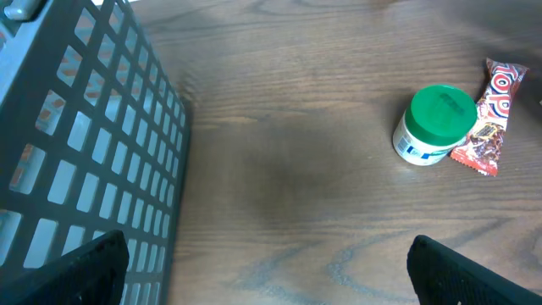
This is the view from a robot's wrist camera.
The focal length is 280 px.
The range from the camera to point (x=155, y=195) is 289 millimetres.
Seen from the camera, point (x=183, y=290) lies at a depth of 331 millimetres.
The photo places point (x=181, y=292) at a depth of 330 millimetres.
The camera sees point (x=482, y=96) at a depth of 361 millimetres.
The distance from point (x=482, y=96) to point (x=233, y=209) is 363 millimetres.
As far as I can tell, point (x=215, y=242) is 350 millimetres from the camera.
